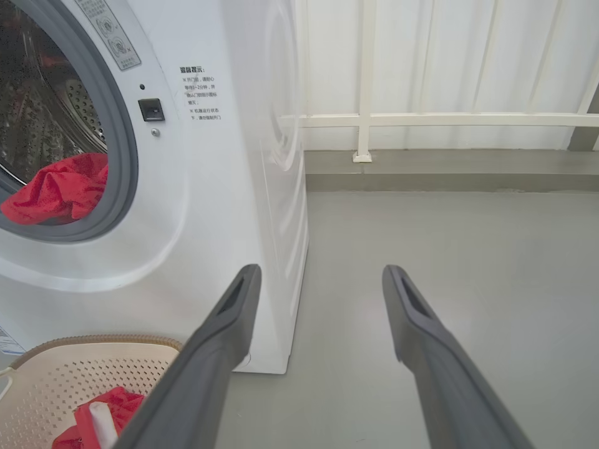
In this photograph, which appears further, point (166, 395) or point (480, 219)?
point (480, 219)

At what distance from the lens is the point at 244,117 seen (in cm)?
30.9

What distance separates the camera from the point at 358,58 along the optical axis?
1.139m

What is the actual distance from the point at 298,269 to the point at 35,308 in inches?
18.32

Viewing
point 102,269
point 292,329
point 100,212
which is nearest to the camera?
point 100,212

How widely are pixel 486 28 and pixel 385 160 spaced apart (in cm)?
54.6

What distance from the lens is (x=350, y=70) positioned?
45.80 inches

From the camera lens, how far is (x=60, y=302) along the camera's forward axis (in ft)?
1.560

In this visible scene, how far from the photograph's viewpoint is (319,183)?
121.5 centimetres

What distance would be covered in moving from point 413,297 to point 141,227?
1.289 ft

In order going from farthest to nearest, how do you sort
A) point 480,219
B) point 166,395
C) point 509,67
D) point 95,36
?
point 509,67 → point 480,219 → point 95,36 → point 166,395

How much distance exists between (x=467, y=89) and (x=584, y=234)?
0.649 meters

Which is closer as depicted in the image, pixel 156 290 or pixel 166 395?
pixel 166 395

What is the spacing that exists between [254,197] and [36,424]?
518 millimetres

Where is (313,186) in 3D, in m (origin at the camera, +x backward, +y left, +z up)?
(-1.207, -0.052, 0.147)

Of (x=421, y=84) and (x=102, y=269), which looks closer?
(x=102, y=269)

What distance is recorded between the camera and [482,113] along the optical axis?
113.8 cm

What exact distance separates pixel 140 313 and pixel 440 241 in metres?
0.774

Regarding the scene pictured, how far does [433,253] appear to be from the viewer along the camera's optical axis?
32.58 inches

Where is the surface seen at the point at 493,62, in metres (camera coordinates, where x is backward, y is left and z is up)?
(-1.090, -0.691, 0.578)

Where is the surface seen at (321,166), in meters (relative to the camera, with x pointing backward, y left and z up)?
(-1.250, -0.084, 0.232)

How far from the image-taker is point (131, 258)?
431 mm

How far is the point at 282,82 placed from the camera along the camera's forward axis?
47.2cm
